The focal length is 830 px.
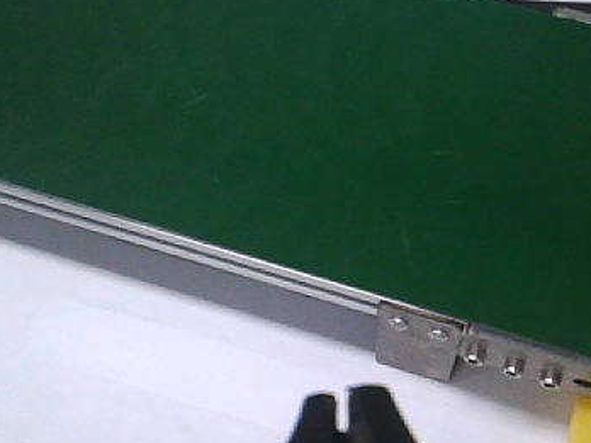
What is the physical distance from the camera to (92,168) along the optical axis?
342mm

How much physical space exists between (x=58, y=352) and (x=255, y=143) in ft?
0.44

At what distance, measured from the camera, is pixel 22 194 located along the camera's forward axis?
0.34 metres

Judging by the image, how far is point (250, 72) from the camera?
359mm

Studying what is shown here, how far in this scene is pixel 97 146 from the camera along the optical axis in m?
0.35

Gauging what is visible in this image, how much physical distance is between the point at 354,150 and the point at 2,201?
0.15 m

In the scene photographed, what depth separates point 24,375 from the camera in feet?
1.25

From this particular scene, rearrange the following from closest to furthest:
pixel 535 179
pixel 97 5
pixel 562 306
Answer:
pixel 562 306, pixel 535 179, pixel 97 5

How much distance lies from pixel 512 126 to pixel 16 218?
23.9 cm

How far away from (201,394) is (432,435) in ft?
0.34

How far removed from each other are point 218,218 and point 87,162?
6.0cm

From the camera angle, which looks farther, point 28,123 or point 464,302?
point 28,123

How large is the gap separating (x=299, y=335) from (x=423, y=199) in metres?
0.09

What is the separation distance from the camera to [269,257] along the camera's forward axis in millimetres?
320

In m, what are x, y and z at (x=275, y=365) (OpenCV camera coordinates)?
(-0.009, 0.065, 0.375)

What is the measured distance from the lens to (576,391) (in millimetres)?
308

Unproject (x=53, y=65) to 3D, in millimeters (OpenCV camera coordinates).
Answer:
(-103, -67, 366)

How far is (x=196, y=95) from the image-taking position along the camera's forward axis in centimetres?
35.5

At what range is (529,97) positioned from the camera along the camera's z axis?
1.131ft

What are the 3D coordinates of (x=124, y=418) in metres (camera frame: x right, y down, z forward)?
(-0.074, 0.086, 0.368)

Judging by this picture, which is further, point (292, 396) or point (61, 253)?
point (61, 253)

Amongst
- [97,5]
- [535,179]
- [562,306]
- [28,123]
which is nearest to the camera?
[562,306]

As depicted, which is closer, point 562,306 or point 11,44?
point 562,306
